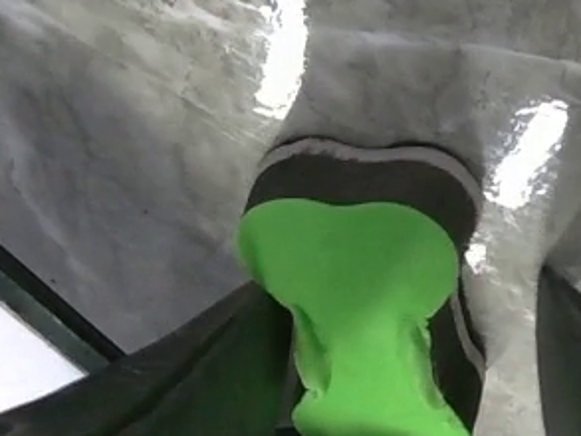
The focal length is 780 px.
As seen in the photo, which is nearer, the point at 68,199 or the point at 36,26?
the point at 36,26

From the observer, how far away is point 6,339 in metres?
0.132

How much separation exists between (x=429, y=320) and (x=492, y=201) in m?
0.024

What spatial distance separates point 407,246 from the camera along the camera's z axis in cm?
11.5

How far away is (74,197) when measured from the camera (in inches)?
6.26

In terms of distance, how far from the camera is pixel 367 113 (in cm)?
12.5

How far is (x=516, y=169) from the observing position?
12.4cm

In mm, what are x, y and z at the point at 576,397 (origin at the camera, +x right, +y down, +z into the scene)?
(39, 25, 103)

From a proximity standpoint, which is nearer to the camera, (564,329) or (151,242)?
(564,329)

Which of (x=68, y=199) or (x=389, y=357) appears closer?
(x=389, y=357)

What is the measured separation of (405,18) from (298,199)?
0.101ft

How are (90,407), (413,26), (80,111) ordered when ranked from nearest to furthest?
(90,407) < (413,26) < (80,111)

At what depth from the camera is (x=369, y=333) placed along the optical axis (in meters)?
0.128

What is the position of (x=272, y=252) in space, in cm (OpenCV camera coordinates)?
(-0.2, 0.5, 12.3)

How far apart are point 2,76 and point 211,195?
0.130 feet

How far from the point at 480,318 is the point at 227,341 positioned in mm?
63

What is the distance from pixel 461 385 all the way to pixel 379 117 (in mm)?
54

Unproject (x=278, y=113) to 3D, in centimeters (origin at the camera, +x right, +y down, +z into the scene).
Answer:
(-0.2, -1.7, 13.0)

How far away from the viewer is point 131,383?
93 mm

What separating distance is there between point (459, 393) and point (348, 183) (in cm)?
5.0

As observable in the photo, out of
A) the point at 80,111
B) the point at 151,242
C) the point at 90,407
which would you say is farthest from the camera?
the point at 151,242

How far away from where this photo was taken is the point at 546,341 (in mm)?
133

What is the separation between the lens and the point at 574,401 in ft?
0.345
